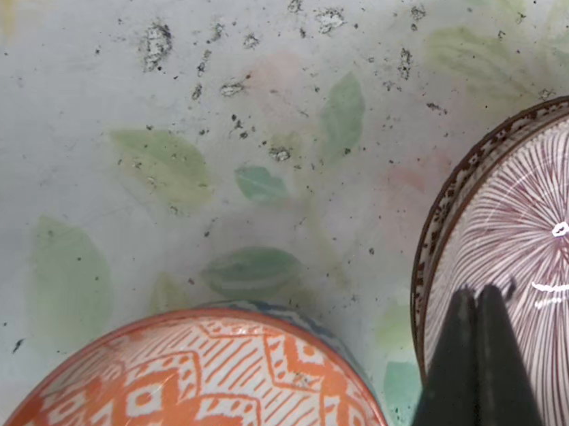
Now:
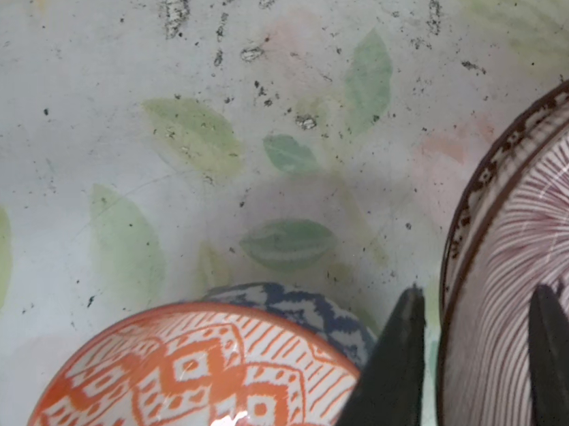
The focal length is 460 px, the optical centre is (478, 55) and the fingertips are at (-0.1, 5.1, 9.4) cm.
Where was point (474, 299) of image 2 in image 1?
[446, 278]
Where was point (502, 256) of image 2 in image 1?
[472, 234]
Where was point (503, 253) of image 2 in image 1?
[473, 232]
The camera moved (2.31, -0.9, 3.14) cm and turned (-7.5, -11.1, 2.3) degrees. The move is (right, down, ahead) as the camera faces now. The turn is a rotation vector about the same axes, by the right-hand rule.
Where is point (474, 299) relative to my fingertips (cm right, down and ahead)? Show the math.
Match in image 1: (446, 278)
Lens distortion: small
Corrected for the turn = (446, 278) rotated by (7.5, 11.1, -2.3) degrees = (542, 208)
Disparity in y = 208 − 299 = -91 px
Pixels from centre = 208 − 55 = 153 px
Depth = (focal length × move down − pixels from centre × move ahead) ÷ disparity = (460 × (-0.9) − 153 × 3.14) ÷ (-91) = (-414 − 480.42) ÷ (-91) = -894.42 ÷ (-91) = 9.8 cm
Right of the camera ≈ -0.1 cm
Down from the camera ≈ 4.9 cm
Offset = (right, down, depth) − fingertips = (-0.1, 4.9, 9.8) − (-0.1, 5.1, 9.4) = (0.0, -0.2, 0.4) cm
If I closed now, would that point be between the fingertips? yes
